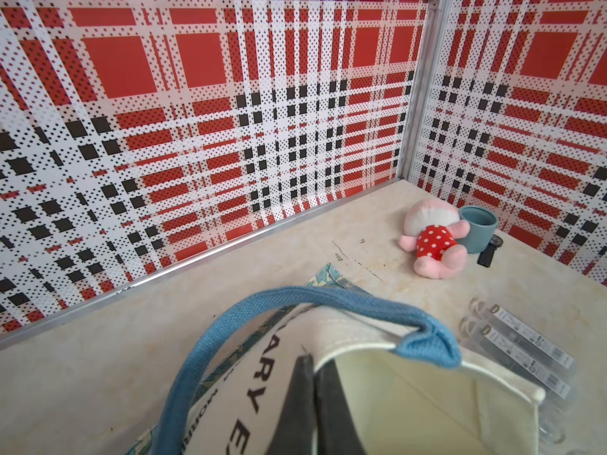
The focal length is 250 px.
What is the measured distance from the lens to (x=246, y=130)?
529 millimetres

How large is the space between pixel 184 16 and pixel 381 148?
0.57 m

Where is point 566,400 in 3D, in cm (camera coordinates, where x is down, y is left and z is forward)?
(21.9, -35.5, 33.3)

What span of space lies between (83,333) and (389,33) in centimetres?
83.0

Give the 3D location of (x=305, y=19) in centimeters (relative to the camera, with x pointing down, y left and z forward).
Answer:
(-36.5, -0.5, 47.6)

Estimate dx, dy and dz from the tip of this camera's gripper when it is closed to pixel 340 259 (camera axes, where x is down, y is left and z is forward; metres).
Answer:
(0.015, -0.078, 0.455)

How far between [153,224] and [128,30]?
0.31m

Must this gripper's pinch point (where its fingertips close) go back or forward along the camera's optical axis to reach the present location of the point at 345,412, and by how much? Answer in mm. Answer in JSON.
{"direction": "back", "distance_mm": 29}

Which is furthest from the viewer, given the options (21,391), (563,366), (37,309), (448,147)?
(448,147)

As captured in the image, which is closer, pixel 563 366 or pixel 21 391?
pixel 563 366

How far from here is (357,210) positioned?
692mm

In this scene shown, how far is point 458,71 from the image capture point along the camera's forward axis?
24.21 inches

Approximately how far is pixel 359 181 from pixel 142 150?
0.56 metres

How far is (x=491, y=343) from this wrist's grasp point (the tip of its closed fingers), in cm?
43.6

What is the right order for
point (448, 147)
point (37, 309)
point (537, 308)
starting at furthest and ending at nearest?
point (448, 147)
point (37, 309)
point (537, 308)

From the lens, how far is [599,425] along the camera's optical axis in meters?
0.31

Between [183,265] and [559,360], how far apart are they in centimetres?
67.9

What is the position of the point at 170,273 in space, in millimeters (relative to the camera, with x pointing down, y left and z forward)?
(90, 281, 552)

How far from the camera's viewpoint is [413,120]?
0.75 metres

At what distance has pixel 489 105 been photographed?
58.4 cm

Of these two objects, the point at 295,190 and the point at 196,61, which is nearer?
the point at 196,61

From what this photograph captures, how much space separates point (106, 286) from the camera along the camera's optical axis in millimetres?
539

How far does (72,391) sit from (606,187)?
0.96 meters

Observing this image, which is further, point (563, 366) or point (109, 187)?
point (109, 187)

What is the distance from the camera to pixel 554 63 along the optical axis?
46.8 cm

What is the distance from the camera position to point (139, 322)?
1.510 feet

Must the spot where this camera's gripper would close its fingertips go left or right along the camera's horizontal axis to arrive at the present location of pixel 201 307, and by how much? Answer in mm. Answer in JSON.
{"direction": "left", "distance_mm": 189}
